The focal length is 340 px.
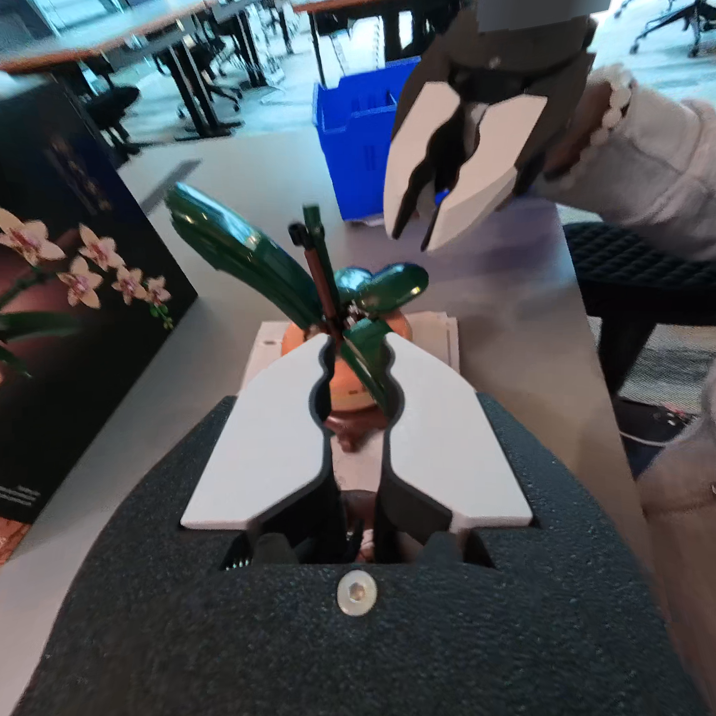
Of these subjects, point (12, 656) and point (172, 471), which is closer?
point (172, 471)

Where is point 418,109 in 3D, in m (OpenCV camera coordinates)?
(0.034, -0.139, 0.189)

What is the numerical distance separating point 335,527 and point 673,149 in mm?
318

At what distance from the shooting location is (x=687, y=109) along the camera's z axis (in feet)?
0.70

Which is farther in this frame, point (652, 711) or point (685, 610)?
point (685, 610)

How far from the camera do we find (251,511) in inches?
2.55

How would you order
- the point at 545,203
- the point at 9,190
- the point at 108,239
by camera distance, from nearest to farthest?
the point at 9,190 → the point at 108,239 → the point at 545,203

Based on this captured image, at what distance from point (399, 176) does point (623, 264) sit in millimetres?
310

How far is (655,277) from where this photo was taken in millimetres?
338

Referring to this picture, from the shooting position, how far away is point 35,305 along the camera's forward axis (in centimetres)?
22.4

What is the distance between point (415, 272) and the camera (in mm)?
192

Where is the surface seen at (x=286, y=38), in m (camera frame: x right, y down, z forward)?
(-0.835, -3.731, 3.952)

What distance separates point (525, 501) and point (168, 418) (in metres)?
0.28

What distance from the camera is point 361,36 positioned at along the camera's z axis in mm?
3817

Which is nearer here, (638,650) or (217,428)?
(638,650)

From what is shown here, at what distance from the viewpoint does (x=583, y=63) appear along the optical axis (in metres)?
0.17

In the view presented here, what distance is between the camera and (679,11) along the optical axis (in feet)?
8.02

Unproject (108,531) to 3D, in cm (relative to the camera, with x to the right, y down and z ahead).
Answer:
(-4.6, 3.2, 6.2)

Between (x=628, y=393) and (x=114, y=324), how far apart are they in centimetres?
118.8

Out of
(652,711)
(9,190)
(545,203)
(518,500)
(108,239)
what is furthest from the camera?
(545,203)

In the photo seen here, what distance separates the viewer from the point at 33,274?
0.724ft

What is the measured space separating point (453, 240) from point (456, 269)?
165 mm

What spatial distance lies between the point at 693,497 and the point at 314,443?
0.25 metres
